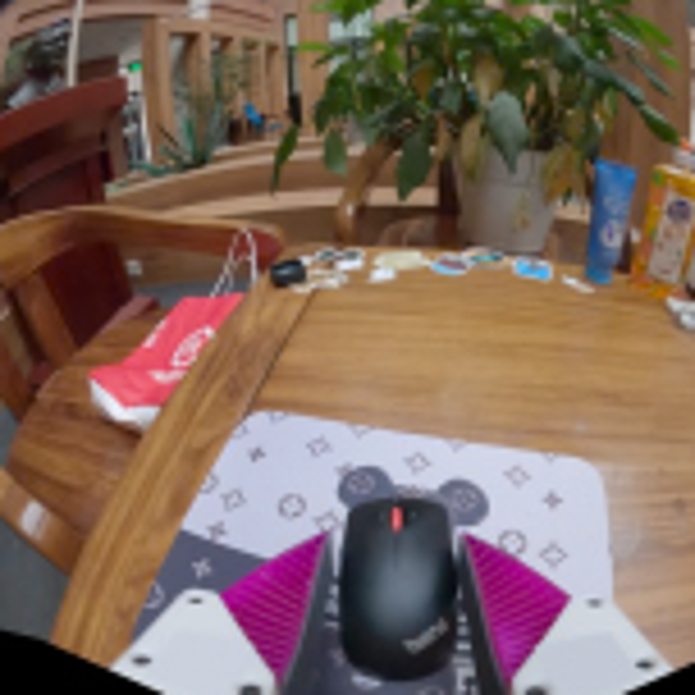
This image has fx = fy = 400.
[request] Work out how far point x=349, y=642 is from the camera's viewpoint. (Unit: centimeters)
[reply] 14.5 cm
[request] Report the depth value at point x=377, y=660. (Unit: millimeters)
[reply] 135 mm
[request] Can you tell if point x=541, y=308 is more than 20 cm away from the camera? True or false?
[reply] True
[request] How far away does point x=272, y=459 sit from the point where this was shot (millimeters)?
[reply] 256 mm
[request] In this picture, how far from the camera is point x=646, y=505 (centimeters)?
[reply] 19.0 cm
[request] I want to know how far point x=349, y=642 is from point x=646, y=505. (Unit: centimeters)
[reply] 20.4 cm
